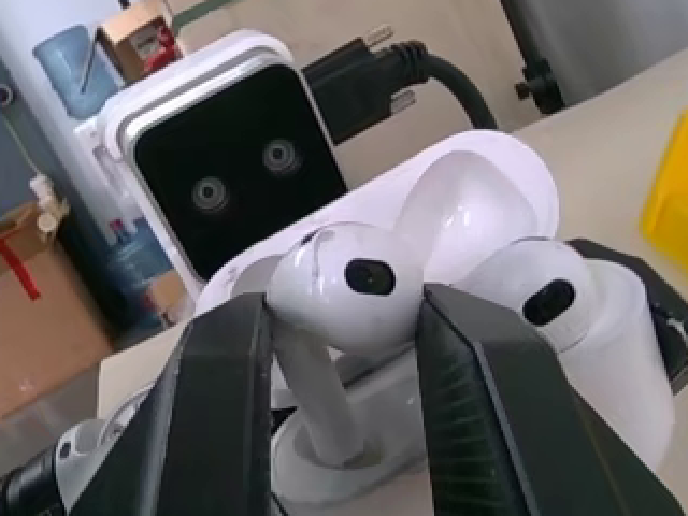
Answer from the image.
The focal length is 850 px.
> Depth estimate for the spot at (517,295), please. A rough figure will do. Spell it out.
ten centimetres
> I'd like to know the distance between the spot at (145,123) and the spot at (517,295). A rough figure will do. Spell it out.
eleven centimetres
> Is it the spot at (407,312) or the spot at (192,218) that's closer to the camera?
the spot at (407,312)
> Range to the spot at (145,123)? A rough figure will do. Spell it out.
nineteen centimetres
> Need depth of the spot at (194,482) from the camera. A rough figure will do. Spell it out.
six centimetres
